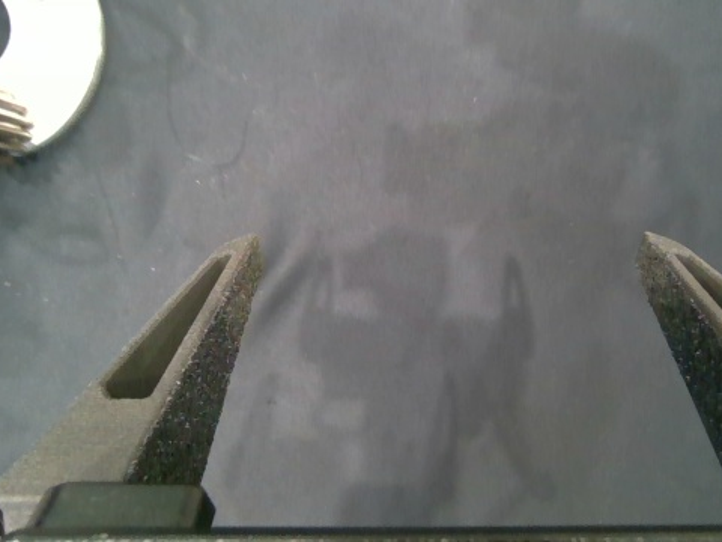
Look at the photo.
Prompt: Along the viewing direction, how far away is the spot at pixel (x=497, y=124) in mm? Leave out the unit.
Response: 267

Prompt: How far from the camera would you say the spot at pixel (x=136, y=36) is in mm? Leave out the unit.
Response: 283

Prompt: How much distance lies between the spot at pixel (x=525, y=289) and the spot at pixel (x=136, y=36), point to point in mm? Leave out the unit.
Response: 261

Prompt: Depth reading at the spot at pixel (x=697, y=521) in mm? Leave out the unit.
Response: 272

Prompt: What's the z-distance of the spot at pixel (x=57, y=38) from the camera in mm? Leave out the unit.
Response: 283

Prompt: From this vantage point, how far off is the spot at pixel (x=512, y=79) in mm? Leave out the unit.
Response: 264

